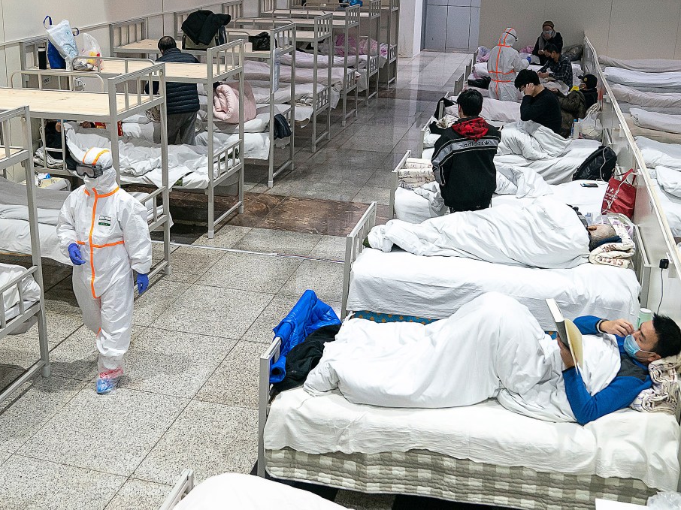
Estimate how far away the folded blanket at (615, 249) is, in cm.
518.4
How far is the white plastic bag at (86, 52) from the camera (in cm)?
731.2
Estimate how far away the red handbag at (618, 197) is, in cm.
574.6
